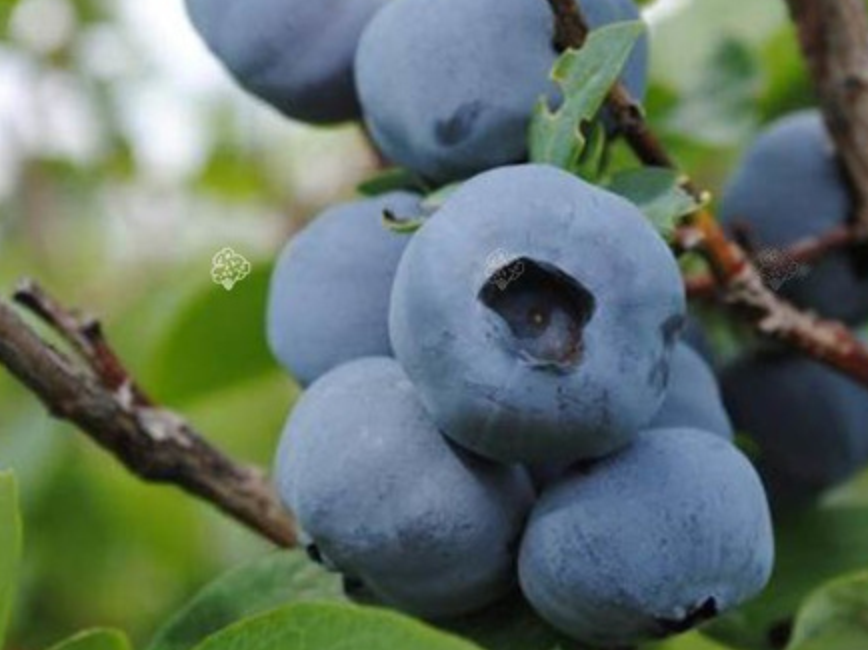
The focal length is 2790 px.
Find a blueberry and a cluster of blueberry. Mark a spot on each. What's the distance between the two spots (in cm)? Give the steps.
Blueberry: pixel (537, 317), depth ~ 14.6 cm
Cluster of blueberry: pixel (517, 311), depth ~ 14.6 cm
Offset in the image plane ~ 0.1 cm
Depth offset = 14.6 - 14.6 = 0.0 cm
Straight-line distance = sqrt(offset in the image plane**2 + depth offset**2) = sqrt(0.1**2 + 0.0**2) = 0.1 cm
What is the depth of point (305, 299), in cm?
16.3
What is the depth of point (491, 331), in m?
0.14
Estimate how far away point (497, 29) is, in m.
0.16
